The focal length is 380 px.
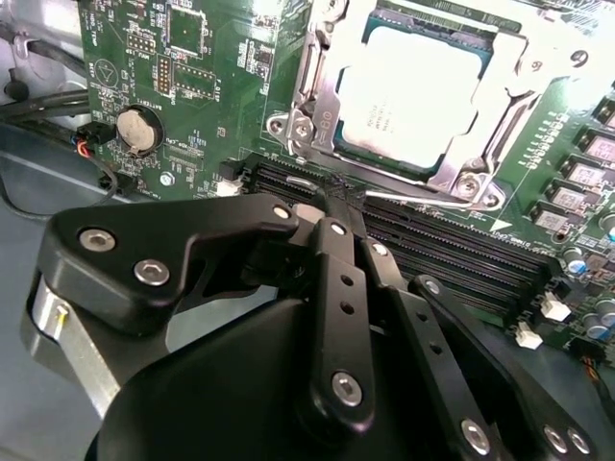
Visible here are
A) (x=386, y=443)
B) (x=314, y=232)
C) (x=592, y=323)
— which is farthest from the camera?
(x=592, y=323)

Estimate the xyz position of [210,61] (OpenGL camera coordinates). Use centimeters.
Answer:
(-3.9, 6.9, -15.7)

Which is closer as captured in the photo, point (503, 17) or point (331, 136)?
point (503, 17)

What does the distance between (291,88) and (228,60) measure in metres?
0.029

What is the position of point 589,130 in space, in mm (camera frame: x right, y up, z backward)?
(98, 34, -130)

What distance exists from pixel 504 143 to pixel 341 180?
64 mm

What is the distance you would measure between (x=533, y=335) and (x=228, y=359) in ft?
0.495

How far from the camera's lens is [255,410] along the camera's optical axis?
0.200 feet

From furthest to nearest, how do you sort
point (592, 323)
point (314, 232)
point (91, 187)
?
point (91, 187), point (592, 323), point (314, 232)

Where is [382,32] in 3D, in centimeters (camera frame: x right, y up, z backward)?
(2.6, 6.6, -12.7)

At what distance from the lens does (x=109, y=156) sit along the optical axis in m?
0.201

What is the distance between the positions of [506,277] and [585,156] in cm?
5.9

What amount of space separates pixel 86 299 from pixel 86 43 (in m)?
0.151

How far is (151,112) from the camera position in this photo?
0.581 feet

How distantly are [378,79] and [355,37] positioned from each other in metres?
0.016

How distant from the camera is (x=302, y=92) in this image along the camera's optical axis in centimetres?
14.7

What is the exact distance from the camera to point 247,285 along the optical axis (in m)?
0.113

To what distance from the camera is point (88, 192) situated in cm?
20.3

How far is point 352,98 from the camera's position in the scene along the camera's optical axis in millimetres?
141

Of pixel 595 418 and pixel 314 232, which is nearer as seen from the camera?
pixel 314 232

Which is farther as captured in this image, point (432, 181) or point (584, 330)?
point (584, 330)

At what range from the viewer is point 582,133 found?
132 millimetres

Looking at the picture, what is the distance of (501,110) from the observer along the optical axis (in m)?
0.131
